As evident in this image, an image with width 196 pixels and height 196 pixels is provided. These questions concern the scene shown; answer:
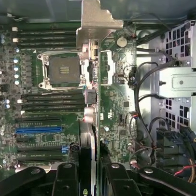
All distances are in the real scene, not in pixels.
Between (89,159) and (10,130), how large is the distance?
288 mm

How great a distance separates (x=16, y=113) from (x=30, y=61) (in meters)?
0.104

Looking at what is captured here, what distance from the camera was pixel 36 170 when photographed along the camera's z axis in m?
0.098

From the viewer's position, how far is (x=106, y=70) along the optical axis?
0.372 meters

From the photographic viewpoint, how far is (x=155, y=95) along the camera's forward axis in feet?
1.328

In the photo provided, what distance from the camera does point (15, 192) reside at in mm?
80

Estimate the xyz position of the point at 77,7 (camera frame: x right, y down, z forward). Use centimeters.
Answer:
(-3.3, -13.9, 28.8)

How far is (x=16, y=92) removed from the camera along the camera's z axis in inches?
14.13

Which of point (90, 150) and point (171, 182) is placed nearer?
point (171, 182)

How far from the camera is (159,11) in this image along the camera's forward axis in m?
0.324

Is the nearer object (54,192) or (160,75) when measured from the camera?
(54,192)

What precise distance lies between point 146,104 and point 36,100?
226mm

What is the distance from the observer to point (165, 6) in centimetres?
29.8

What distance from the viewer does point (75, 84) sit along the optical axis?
370 mm

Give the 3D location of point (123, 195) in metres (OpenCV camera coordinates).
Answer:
(0.010, 0.040, 0.079)

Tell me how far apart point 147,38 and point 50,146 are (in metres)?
0.293

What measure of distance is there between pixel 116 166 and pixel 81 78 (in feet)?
0.896

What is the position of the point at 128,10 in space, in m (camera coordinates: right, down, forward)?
(0.049, -0.142, 0.309)

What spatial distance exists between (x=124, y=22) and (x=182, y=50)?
0.118m

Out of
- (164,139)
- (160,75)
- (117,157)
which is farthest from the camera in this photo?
(117,157)

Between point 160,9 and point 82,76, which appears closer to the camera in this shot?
point 160,9

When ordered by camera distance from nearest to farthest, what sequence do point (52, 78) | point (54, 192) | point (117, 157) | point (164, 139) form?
point (54, 192)
point (164, 139)
point (52, 78)
point (117, 157)

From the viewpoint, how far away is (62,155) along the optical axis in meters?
0.383
